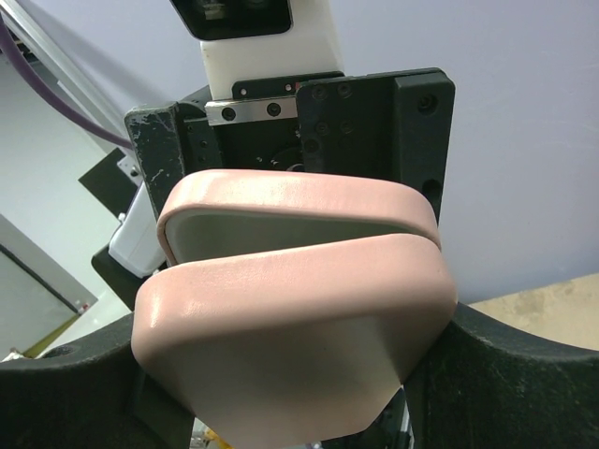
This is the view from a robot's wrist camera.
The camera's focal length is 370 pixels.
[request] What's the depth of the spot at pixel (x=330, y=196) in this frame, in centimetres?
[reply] That's 8.2 centimetres.
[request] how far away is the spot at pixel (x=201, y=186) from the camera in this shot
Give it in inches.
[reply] 3.3 inches or so.
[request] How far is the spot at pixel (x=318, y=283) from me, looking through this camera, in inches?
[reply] The depth is 2.7 inches.
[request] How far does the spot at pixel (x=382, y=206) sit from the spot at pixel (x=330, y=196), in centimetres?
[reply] About 1.1 centimetres apart.
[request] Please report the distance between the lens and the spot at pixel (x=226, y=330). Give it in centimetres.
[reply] The camera is 6.5 centimetres from the spot at pixel (x=226, y=330).
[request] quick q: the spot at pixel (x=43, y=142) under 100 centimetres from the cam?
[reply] no
